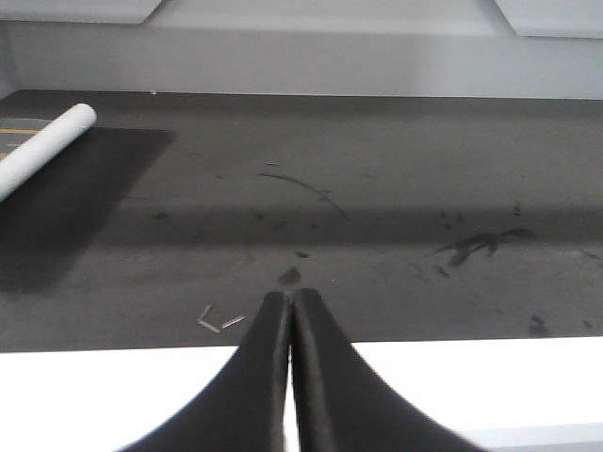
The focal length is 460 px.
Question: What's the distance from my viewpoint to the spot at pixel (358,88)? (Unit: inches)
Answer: 39.0

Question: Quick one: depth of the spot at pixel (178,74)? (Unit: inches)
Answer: 37.4

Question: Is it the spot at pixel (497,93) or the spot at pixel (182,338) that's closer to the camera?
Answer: spot at pixel (182,338)

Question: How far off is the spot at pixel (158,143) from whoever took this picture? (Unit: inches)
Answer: 27.4

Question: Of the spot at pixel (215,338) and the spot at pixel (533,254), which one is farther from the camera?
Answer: spot at pixel (533,254)

